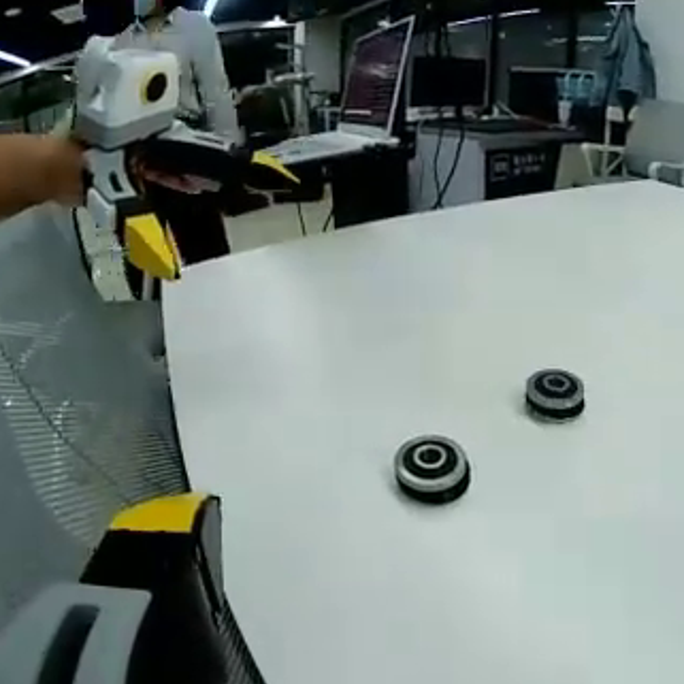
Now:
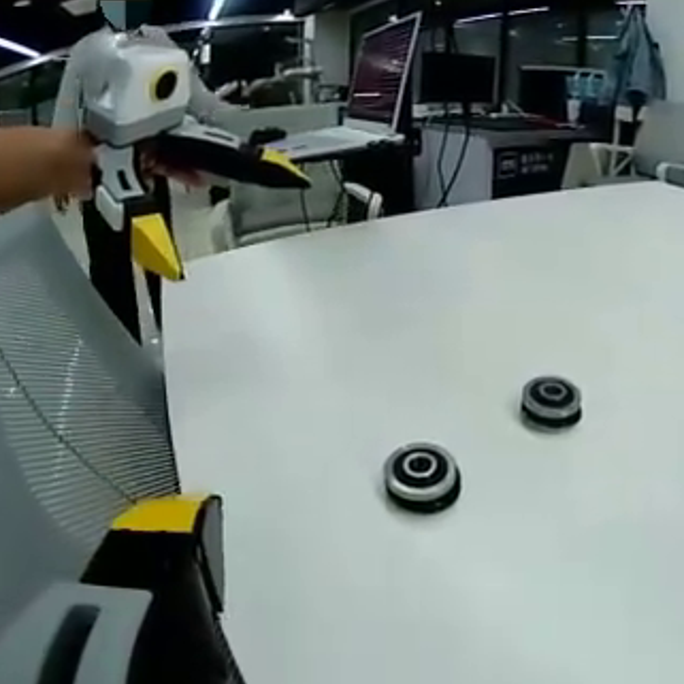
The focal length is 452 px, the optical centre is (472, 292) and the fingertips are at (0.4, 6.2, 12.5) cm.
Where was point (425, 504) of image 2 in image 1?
[435, 495]
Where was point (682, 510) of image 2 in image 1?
out of view
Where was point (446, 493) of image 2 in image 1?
[455, 484]
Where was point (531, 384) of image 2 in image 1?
[535, 377]
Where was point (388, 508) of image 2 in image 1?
[399, 499]
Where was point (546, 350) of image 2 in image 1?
[545, 345]
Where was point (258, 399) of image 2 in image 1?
[264, 397]
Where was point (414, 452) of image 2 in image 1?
[423, 444]
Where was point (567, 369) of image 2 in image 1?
[568, 364]
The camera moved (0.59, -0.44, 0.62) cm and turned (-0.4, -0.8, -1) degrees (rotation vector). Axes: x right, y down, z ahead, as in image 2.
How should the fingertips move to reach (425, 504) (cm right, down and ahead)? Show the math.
Same point in image 1: (435, 495)
Lens distortion: noticeable, but triangulation still works here
Corrected for the turn = (435, 495) rotated by (0.4, 0.8, 1) degrees = (438, 490)
Parallax in y = 490 - 504 = -14 px
Pixels from centre = 490 - 292 = 198 px
Depth = (focal length × move down - pixels from centre × move ahead) / parallax = (452 × (-0.44) - 198 × 0.62) / (-14) = (-198.88 - 122.76) / (-14) = -321.64 / (-14) = 23.0 cm
Right of the camera ≈ -2.6 cm
Down from the camera ≈ 11.7 cm
From the fingertips = (right, down, depth) - fingertips = (-2.6, 11.7, 23.0) - (0.4, 6.2, 12.5) = (-3.0, 5.5, 10.5) cm
Between the fingers? no
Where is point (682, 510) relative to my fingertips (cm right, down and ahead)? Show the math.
Same point in image 1: out of view, so can't triangulate
Depth by eye ≈ 22.6 cm
Right of the camera ≈ 12.5 cm
Down from the camera ≈ 13.0 cm
From the fingertips = (right, down, depth) - fingertips = (12.5, 13.0, 22.6) - (0.4, 6.2, 12.5) = (12.1, 6.8, 10.1) cm
Between the fingers? no
